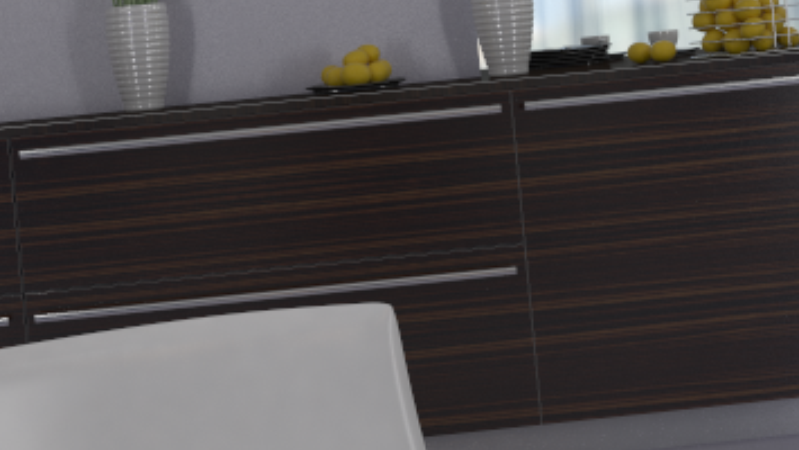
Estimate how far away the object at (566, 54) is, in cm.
510.8
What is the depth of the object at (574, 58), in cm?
510.8
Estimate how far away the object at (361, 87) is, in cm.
463.1
